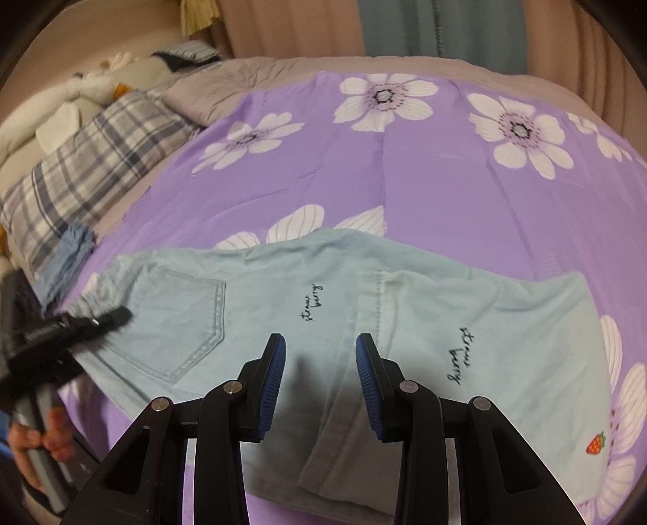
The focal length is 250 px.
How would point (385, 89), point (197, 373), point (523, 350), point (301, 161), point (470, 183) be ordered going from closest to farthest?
point (523, 350) → point (197, 373) → point (470, 183) → point (301, 161) → point (385, 89)

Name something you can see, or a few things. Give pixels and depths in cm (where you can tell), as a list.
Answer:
- purple flowered bedspread [424,173]: 28.2 cm
- plaid pillow [81,173]

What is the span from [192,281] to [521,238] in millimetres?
324

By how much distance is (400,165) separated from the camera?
11.84 inches

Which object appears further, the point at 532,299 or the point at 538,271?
the point at 538,271

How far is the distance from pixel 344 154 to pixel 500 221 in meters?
0.241

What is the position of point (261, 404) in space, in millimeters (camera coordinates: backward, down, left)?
(-73, 42, 20)

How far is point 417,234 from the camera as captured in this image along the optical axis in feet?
0.718

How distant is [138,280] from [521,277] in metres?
0.371

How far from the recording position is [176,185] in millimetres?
422

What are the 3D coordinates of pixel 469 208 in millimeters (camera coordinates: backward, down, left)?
(-230, -75, -160)

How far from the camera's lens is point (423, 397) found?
2.77 inches

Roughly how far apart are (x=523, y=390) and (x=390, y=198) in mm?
225

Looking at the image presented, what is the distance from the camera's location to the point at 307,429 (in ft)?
0.435

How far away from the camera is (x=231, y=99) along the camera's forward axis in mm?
613

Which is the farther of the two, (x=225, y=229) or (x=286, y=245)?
(x=225, y=229)

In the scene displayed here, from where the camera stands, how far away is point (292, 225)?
25.9cm

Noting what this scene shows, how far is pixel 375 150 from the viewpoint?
1.111ft
